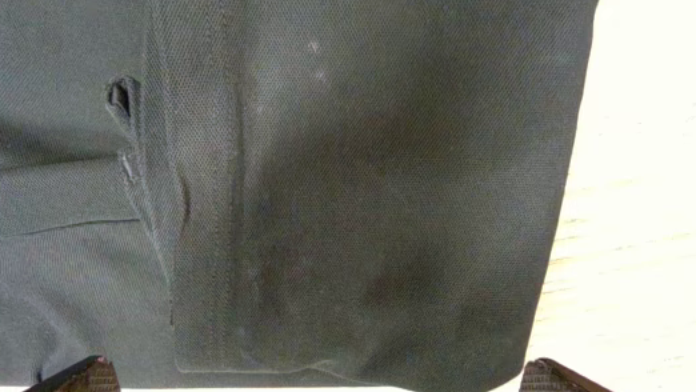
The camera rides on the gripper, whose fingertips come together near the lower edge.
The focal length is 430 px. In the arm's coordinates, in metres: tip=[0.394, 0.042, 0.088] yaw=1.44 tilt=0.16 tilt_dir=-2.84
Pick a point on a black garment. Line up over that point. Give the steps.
Black garment: at (314, 250)
Where the gripper would land: (331, 255)
Offset right in the picture: about -0.007 m
Offset up in the picture: about 0.002 m
Picture right, in the arm's axes = (cos(yaw), sin(yaw)) = (cos(1.44), sin(1.44)) = (0.130, 0.991)
Picture up, in the arm's axes = (-sin(yaw), cos(yaw)) = (-0.991, 0.130)
Move = offset right * picture right + offset up * picture up = -0.007 * (0.130, 0.991) + 0.002 * (-0.991, 0.130) = (-0.003, -0.007) m
Target = tip + move = (0.394, 0.042) + (-0.003, -0.007) = (0.391, 0.035) m
Distance to move = sqrt((-0.003)^2 + (-0.007)^2) = 0.008 m
Lined up before moving (within 0.02 m)? 0.008 < 0.02, so yes
